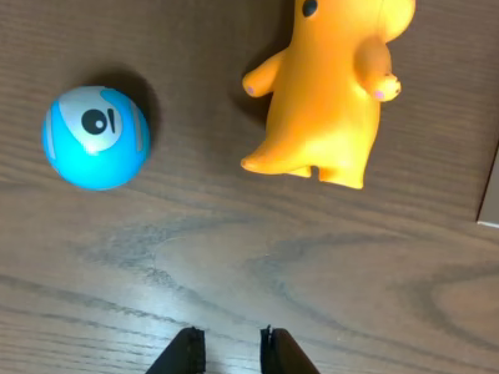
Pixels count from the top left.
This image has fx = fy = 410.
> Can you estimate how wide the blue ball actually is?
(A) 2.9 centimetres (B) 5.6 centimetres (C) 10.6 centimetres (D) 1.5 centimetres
B
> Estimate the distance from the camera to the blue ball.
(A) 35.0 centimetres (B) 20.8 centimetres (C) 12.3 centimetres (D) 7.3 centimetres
B
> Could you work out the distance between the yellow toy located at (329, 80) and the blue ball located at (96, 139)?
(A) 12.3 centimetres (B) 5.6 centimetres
A
